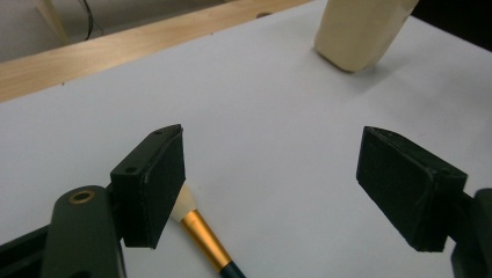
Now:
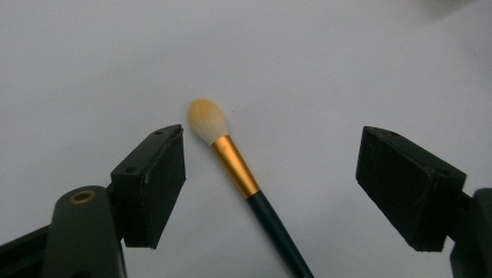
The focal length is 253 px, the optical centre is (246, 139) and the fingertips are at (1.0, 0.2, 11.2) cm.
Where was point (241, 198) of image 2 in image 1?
[214, 274]
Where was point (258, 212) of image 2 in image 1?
out of view
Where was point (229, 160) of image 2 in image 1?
[198, 234]
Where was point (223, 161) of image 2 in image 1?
[193, 236]
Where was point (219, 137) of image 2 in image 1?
[188, 212]
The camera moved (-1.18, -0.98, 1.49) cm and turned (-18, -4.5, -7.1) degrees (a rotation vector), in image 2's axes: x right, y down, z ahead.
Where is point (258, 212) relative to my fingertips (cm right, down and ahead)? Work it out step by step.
Match in image 1: out of view, so can't triangulate
Depth: about 17.2 cm
Right of the camera = (x - centre x) * depth / focal length = (258 - 246) * 17.2 / 253 = 0.8 cm
Down from the camera = (y - centre y) * depth / focal length = (212 - 139) * 17.2 / 253 = 5.0 cm
Offset = (right, down, depth) - fingertips = (0.8, 5.0, 17.2) - (1.0, 0.2, 11.2) = (-0.2, 4.8, 6.0) cm
Between the fingers? no
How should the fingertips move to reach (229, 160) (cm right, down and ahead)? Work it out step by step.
Match in image 1: (198, 234)
Lens distortion: small
With the camera's turn undone = (198, 234) rotated by (18, 4.5, 7.1) degrees = (215, 145)
Disparity in y = 145 - 160 = -15 px
Pixels from centre = 145 - 139 = 6 px
Depth = (focal length * move down - pixels from centre * move ahead) / disparity = (253 * (-0.98) - 6 * 1.49) / (-15) = (-247.94 - 8.94) / (-15) = -256.88 / (-15) = 17.1 cm
Right of the camera = (x - centre x) * depth / focal length = (229 - 246) * 17.1 / 253 = -1.1 cm
Down from the camera = (y - centre y) * depth / focal length = (160 - 139) * 17.1 / 253 = 1.4 cm
Offset = (right, down, depth) - fingertips = (-1.1, 1.4, 17.1) - (1.0, 0.2, 11.2) = (-2.1, 1.2, 5.9) cm
Between the fingers? no
